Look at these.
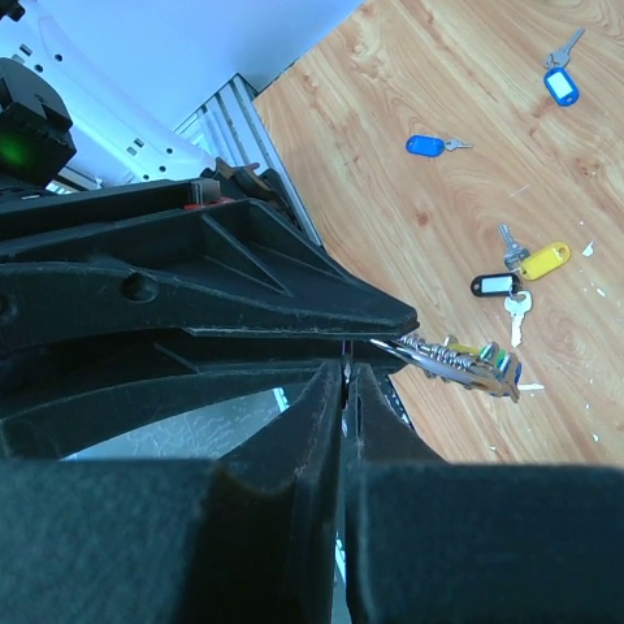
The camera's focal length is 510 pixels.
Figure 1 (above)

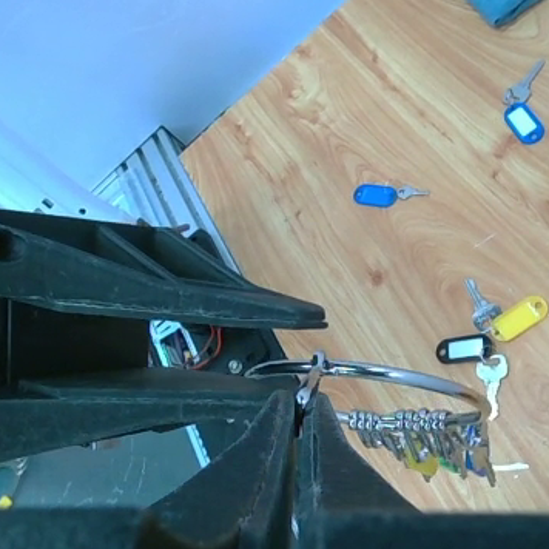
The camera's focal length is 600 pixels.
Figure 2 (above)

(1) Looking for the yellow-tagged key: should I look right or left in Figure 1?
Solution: right
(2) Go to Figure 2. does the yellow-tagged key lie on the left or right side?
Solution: right
